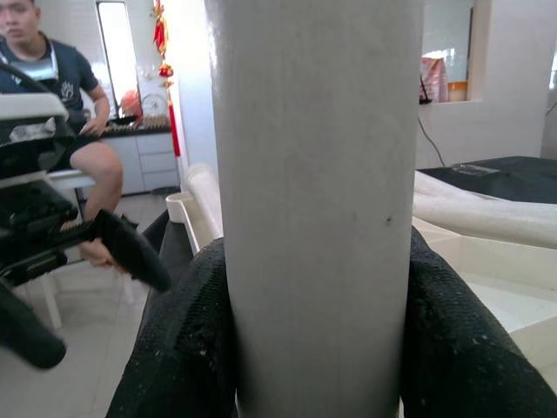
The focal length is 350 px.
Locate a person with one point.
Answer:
(62,94)

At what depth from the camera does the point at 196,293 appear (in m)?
0.065

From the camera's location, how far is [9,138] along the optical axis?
18.6 cm

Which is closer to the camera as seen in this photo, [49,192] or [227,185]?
[227,185]

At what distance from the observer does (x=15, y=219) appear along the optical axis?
206 mm

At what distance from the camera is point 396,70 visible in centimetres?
5.5

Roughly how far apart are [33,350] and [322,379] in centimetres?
16.4

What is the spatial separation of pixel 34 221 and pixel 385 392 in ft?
0.746

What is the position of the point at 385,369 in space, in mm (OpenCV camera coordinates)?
(20, 30, 64)

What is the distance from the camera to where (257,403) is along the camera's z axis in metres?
0.069

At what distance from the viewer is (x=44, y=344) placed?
0.168 m

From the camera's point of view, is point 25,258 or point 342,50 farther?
point 25,258

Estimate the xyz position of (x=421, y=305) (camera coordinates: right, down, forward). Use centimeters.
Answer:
(2.5, 1.8, 6.3)

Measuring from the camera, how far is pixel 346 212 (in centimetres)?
5.6

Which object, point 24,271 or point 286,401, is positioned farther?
point 24,271

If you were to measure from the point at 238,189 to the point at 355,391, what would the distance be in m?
0.042

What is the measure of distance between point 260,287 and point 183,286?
18 millimetres

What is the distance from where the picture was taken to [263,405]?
0.223 feet
